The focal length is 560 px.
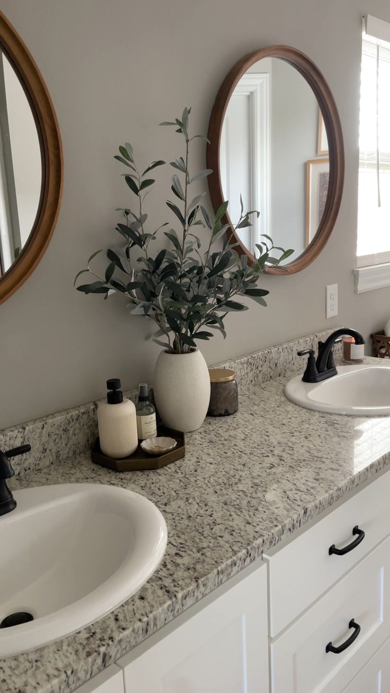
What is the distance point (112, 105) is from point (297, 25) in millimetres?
796

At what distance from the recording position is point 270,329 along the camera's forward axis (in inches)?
68.4

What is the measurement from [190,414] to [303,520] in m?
0.41

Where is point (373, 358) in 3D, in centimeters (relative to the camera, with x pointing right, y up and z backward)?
(60, -4, -190)

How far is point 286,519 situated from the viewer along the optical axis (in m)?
0.92

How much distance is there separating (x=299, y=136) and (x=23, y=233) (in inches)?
40.0

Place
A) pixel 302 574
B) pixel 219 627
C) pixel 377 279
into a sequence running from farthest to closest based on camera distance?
pixel 377 279, pixel 302 574, pixel 219 627

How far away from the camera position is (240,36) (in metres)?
1.51

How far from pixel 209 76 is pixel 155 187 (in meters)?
0.35

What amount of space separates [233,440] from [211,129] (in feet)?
2.62

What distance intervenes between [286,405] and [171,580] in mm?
775

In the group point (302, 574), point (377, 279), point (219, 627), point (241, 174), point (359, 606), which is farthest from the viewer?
point (377, 279)

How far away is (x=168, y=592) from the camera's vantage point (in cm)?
75

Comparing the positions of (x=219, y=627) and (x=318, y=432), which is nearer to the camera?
(x=219, y=627)

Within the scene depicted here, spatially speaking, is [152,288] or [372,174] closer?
[152,288]

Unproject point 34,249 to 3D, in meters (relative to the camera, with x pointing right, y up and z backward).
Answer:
(-0.32, 0.19, -1.11)

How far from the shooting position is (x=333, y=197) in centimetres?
188

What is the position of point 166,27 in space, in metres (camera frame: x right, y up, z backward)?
(-0.07, 0.75, -1.32)

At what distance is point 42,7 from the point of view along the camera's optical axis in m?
1.09

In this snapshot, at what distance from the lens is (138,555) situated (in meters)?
0.80

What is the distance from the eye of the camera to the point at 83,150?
3.92ft

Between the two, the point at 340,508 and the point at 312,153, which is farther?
the point at 312,153

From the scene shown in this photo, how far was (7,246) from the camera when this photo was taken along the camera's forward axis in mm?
1074
